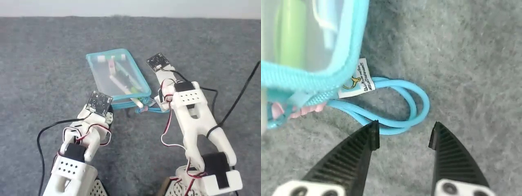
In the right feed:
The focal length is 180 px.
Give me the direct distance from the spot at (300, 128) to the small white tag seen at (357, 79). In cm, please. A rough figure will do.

6

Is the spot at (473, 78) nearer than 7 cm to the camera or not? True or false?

False

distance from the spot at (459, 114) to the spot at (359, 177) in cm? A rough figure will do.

12

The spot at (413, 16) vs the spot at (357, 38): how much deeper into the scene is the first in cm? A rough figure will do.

5

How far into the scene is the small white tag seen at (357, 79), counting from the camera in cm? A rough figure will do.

15

